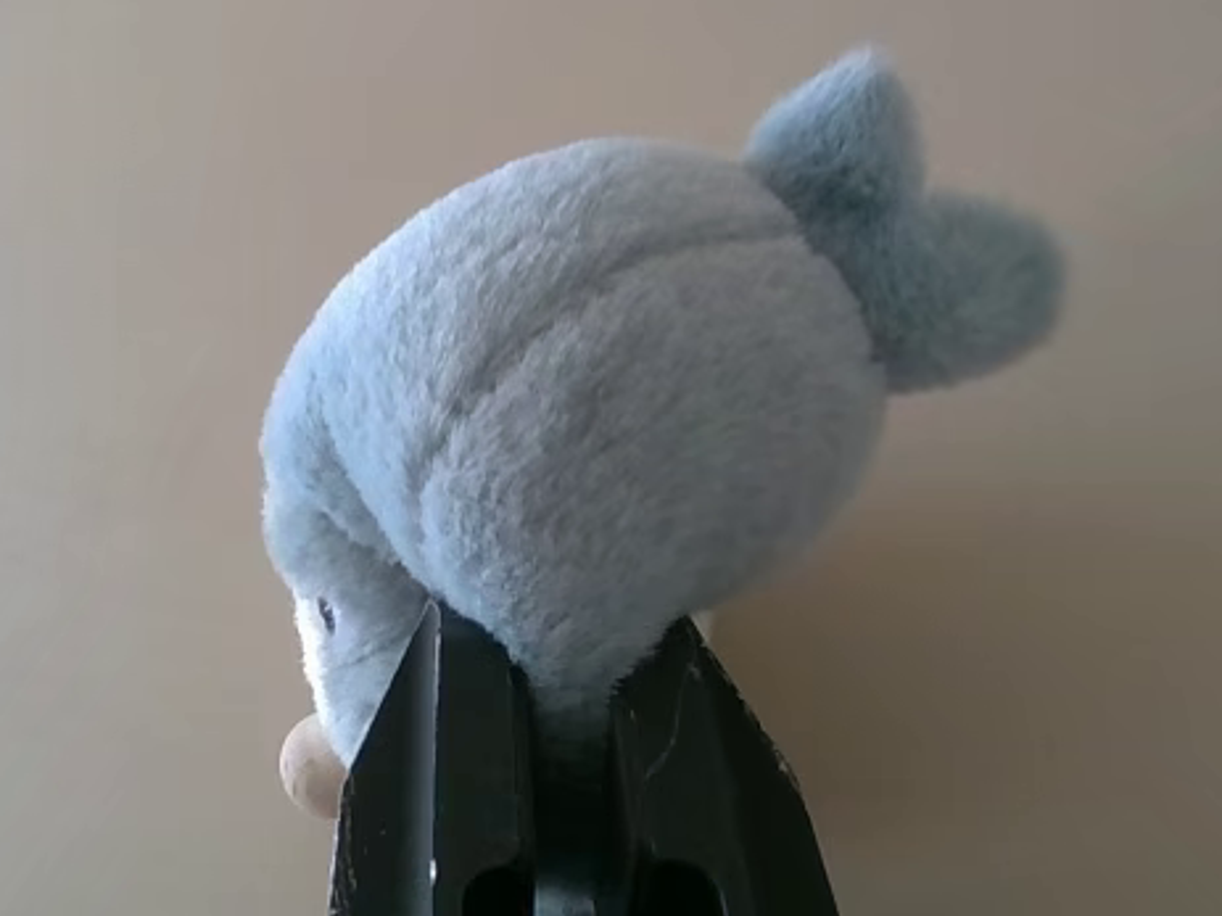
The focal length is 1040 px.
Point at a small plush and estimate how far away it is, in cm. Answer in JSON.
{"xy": [584, 402], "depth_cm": 9.3}
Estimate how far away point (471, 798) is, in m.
0.083
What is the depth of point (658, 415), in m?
0.094
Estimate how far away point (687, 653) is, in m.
0.098
